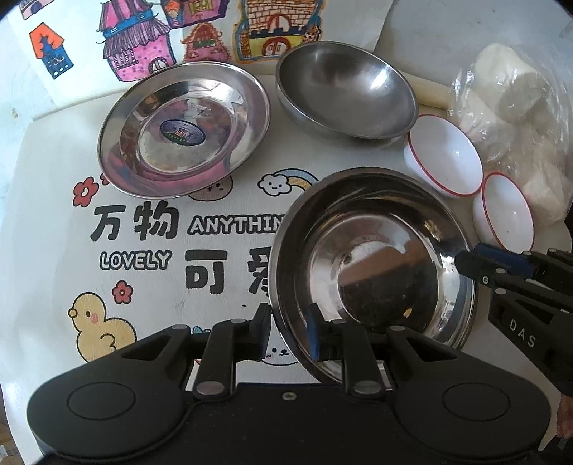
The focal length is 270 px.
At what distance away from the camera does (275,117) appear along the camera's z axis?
236 mm

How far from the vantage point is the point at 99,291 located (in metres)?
0.181

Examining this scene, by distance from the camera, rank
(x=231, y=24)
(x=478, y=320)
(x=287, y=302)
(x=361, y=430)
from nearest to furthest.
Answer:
(x=361, y=430)
(x=287, y=302)
(x=231, y=24)
(x=478, y=320)

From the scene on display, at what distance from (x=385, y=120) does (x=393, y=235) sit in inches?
4.07

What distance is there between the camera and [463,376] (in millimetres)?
54

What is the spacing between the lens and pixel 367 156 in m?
0.236

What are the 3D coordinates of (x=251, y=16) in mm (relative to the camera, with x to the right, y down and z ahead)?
(-35, -206, 176)

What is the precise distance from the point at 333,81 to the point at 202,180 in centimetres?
14.8

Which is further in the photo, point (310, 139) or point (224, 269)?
point (310, 139)

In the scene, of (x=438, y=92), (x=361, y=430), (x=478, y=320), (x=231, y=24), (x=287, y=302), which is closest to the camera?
(x=361, y=430)

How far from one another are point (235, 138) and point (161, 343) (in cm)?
18.4

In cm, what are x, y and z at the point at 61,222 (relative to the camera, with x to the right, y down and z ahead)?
(-22.2, -1.9, 18.7)

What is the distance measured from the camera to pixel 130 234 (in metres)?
0.196

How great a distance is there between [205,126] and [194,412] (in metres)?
0.233

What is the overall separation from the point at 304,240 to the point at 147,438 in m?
0.150

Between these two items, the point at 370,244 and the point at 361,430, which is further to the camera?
the point at 370,244

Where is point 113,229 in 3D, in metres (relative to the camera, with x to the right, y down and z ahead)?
(-0.153, -0.011, 0.194)

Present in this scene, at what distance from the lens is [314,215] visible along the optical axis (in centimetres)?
17.9

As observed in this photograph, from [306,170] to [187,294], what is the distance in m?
0.143

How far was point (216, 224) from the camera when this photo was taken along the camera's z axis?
20.7 cm

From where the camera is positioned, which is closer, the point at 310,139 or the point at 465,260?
the point at 465,260

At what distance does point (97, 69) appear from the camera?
7.21 inches

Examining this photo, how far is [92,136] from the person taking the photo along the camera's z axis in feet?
0.686
